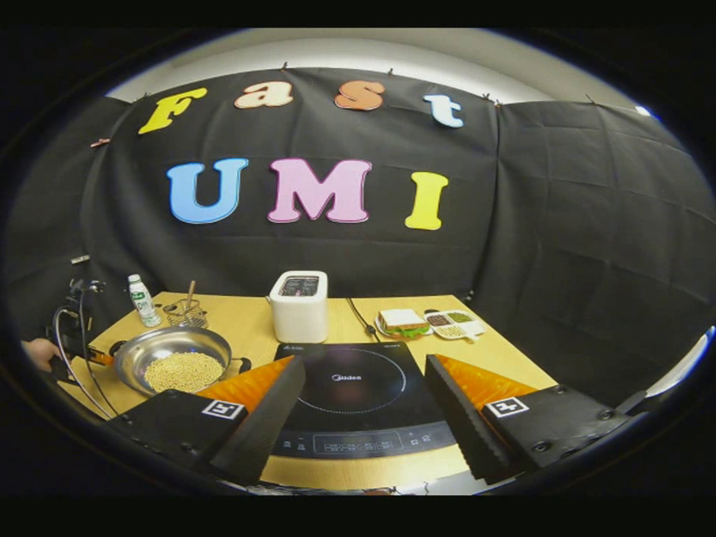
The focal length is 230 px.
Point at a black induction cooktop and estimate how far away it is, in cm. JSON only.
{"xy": [367, 413], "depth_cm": 29.3}
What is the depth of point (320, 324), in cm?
50.1
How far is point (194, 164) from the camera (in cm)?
57.6
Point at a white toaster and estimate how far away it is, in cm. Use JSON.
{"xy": [299, 291], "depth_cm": 52.8}
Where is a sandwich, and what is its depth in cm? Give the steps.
Position in the image: (401, 324)
Endpoints: (379, 323), (428, 323)
Span in pixels = 428 − 379 = 49 px
Actual span ≈ 12.3 cm
Distance = focal length × actual span ÷ span in pixels = 230 × 12.3 ÷ 49 = 57.7 cm
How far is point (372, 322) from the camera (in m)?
0.649
